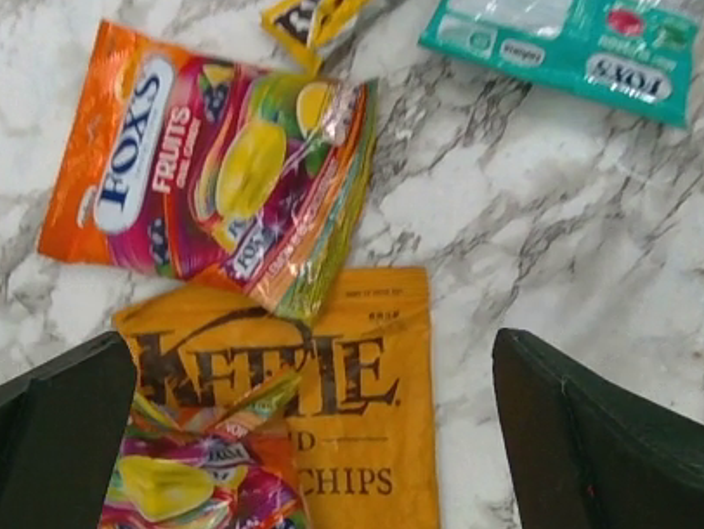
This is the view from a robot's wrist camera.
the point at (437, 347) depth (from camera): 35.7 cm
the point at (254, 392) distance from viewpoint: 32.2 cm
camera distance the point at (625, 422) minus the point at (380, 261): -27.3 cm
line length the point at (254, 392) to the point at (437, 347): 9.9 cm
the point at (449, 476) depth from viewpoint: 35.1 cm
